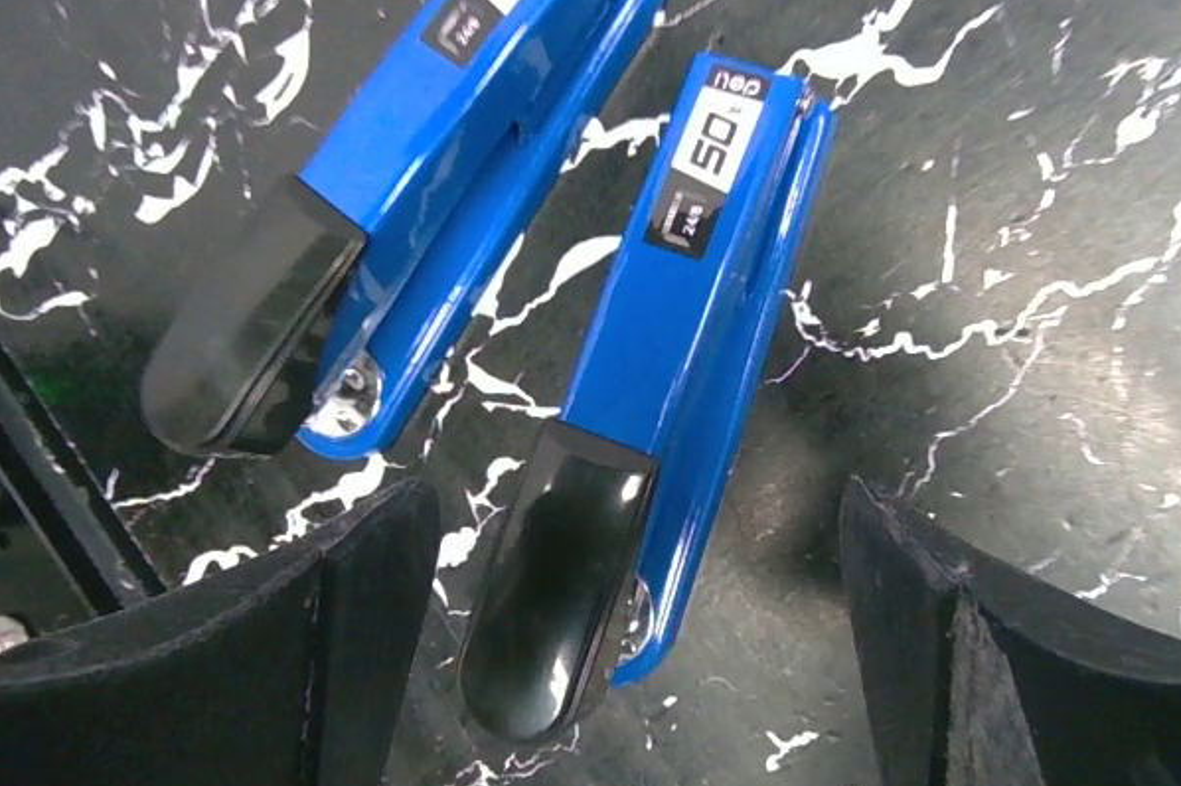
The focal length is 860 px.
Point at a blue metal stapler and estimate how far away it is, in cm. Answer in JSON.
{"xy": [593, 565], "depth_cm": 16.3}
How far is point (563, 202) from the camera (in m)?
0.219
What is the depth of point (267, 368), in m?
0.178
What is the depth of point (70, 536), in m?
0.275
